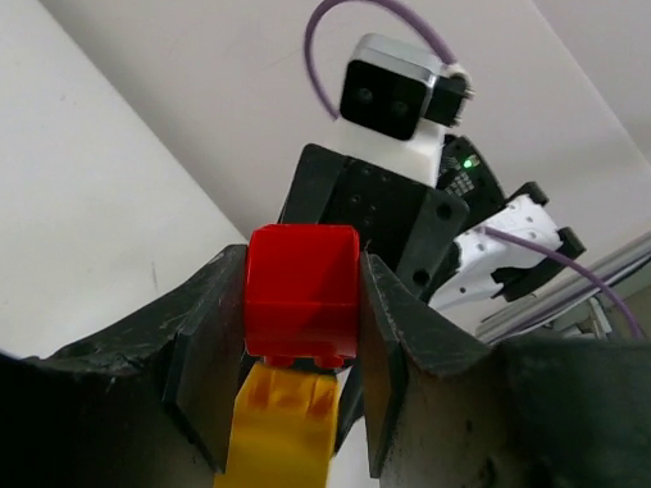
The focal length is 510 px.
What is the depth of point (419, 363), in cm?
6.6
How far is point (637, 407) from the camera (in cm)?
3.1
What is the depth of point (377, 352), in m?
0.090
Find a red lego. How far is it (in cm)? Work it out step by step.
Pixel: (303, 265)
Edges: (300, 356), (303, 224)
Size in the image = sqrt((303 - 300)^2 + (356 - 224)^2) = 132 px
Real size: about 3.8 cm
Depth = focal length * real size / size in the image = 510 * 3.8 / 132 = 14.7 cm
